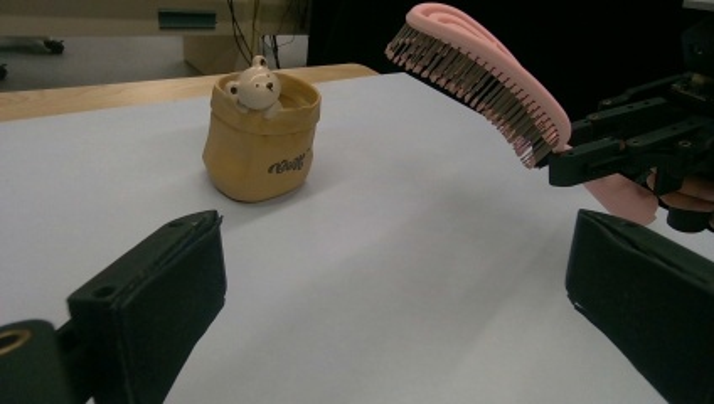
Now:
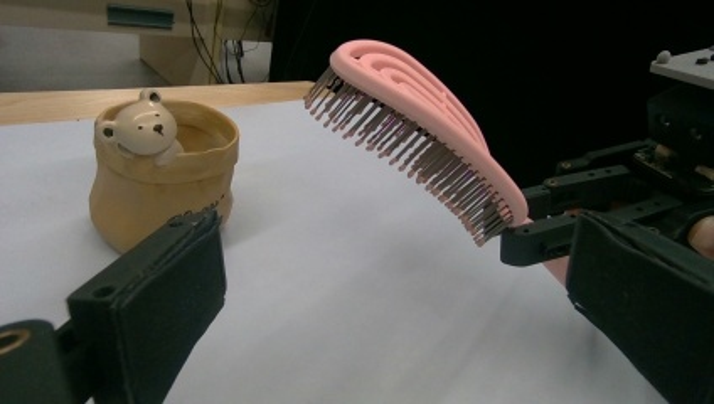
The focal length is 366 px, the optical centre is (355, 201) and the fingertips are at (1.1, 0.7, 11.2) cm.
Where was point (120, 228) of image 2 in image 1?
[233, 175]
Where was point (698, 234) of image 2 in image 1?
out of view
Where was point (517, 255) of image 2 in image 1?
[563, 176]
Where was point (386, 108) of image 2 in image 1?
[454, 52]
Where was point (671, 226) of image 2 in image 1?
[702, 138]
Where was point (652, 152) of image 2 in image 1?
[689, 82]
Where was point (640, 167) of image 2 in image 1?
[676, 96]
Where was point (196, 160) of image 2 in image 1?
[292, 115]
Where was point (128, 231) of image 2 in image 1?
[239, 178]
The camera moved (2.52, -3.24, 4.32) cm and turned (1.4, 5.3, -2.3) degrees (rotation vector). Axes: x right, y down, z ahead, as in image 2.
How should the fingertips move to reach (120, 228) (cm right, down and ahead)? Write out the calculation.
In image 1: (233, 175)
Lens distortion: small
Without the rotation = (233, 175) rotated by (-1.4, -5.3, 2.3) degrees = (195, 177)
Parallax in x = 195 − 120 = 75 px
Pixels from centre = 195 − 355 = -160 px
Depth = (focal length × move right − pixels from centre × move ahead) / parallax = (366 × 2.52 − (-160) × 4.32) / 75 = (922.32 − (-691.2)) / 75 = 1613.52 / 75 = 21.5 cm
Right of the camera ≈ -14.0 cm
Down from the camera ≈ 1.6 cm
From the fingertips = (right, down, depth) − fingertips = (-14.0, 1.6, 21.5) − (1.1, 0.7, 11.2) = (-15.1, 0.9, 10.3) cm
If I closed now, would that point be between the fingertips? no
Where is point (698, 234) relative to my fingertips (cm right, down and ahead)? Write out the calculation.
In image 1: out of view, so can't triangulate
Depth by eye ≈ 16.7 cm
Right of the camera = (x − centre x) × depth / focal length = (698 − 355) × 16.7 / 366 = 15.7 cm
Down from the camera = (y − centre y) × depth / focal length = (234 − 201) × 16.7 / 366 = 1.5 cm
From the fingertips = (right, down, depth) − fingertips = (15.7, 1.5, 16.7) − (1.1, 0.7, 11.2) = (14.6, 0.8, 5.5) cm
If I closed now, would that point be between the fingertips? no
